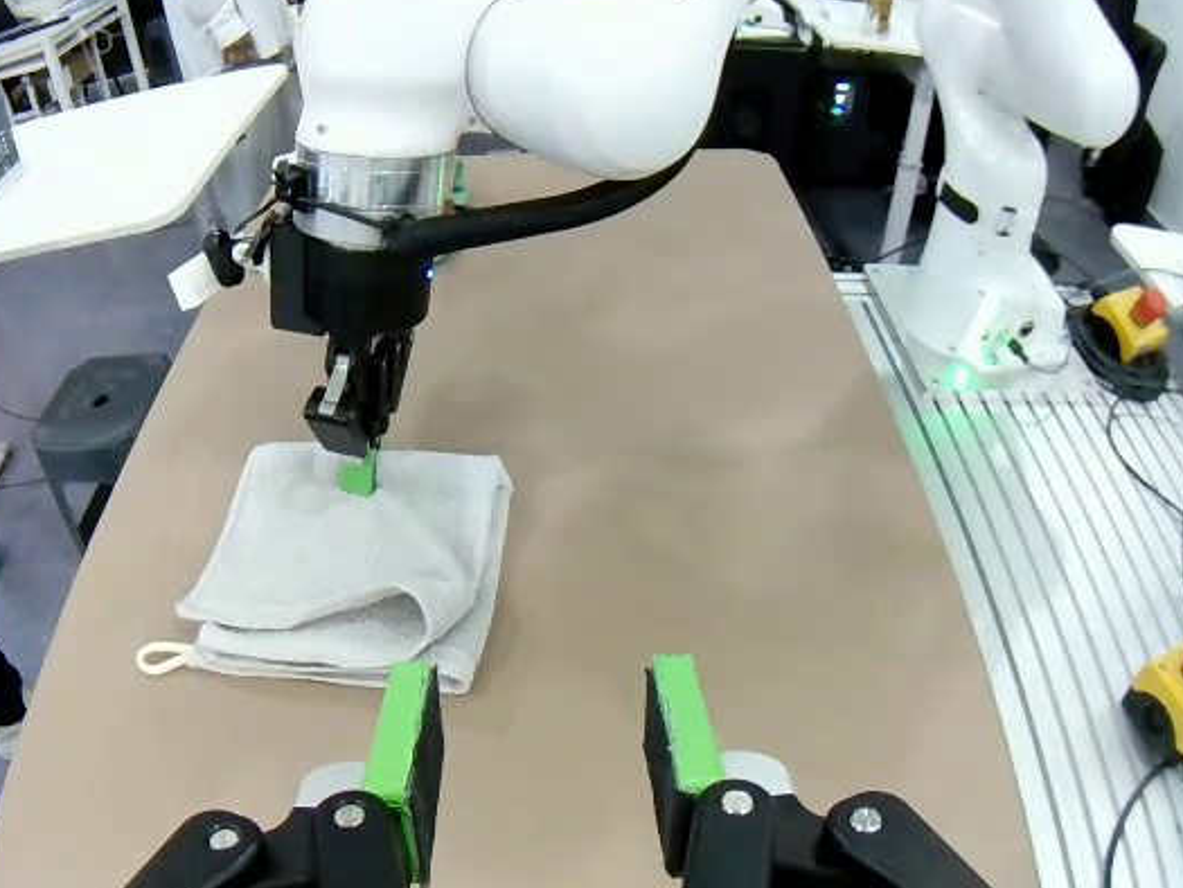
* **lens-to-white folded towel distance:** 20.1 in
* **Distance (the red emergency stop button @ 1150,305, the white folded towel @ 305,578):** 37.6 in
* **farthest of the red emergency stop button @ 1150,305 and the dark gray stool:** The dark gray stool
